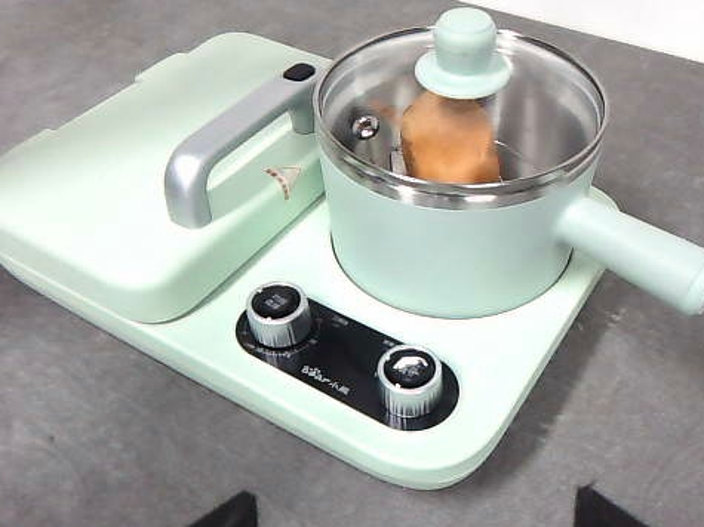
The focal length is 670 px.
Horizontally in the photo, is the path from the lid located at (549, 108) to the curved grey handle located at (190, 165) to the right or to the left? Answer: left
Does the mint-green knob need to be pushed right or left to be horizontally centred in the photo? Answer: left
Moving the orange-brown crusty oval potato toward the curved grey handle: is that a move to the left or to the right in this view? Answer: left
